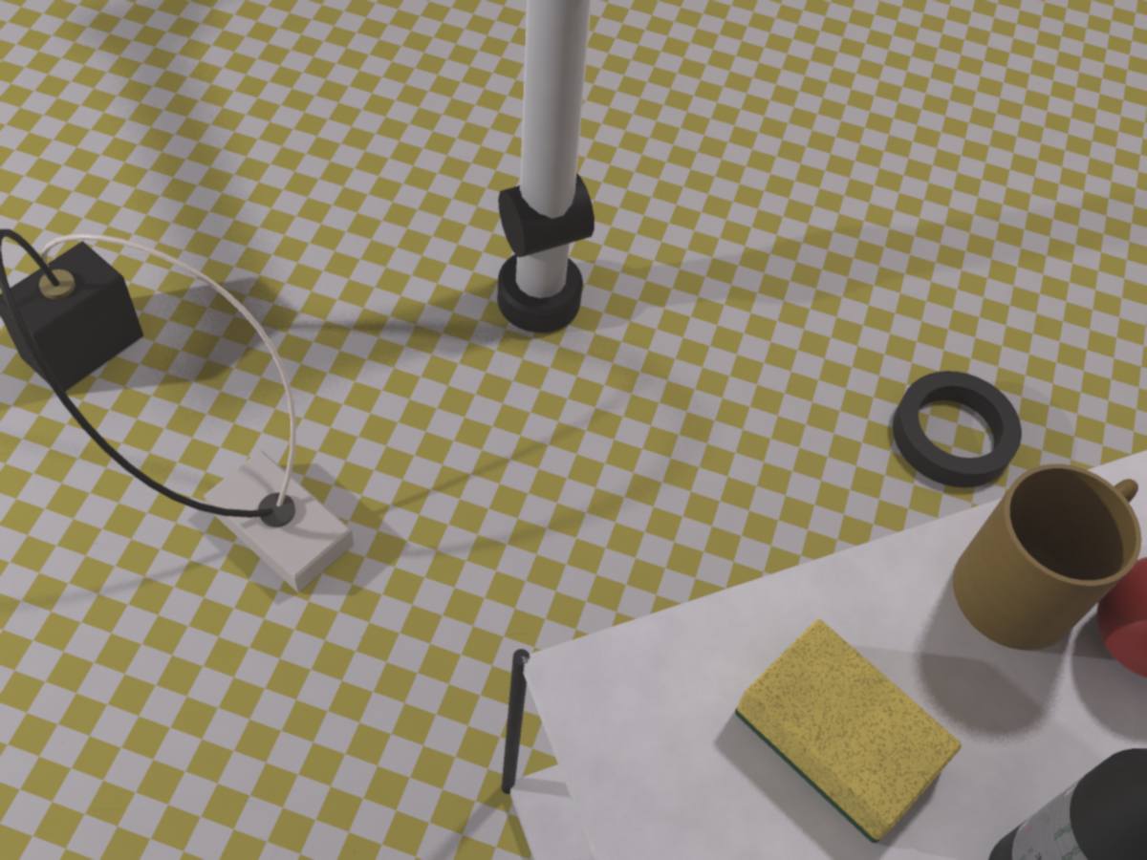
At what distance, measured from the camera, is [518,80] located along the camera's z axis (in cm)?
137.1

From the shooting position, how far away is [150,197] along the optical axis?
1248mm

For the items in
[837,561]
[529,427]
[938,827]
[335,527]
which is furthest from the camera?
[529,427]

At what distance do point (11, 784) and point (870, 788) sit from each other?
622 millimetres

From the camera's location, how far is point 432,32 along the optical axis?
1.401m

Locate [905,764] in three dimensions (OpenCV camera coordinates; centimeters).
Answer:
(18.1, 18.2, 70.3)

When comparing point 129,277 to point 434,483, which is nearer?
point 434,483

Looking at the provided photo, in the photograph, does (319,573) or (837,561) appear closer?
(837,561)

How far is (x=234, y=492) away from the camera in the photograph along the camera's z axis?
1050 millimetres

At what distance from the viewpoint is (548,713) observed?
0.737 m

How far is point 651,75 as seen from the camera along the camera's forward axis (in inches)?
54.73

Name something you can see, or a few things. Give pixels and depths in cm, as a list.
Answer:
- sponge (847, 730): 71.1 cm

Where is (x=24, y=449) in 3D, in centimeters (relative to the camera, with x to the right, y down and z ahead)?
(-46.3, 1.7, 108.9)

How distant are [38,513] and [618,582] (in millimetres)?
479

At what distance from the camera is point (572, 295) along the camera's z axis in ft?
3.860

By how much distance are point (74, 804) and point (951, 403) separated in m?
0.807

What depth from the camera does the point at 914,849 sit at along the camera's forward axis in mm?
710

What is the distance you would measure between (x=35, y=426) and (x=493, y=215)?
46.4 centimetres
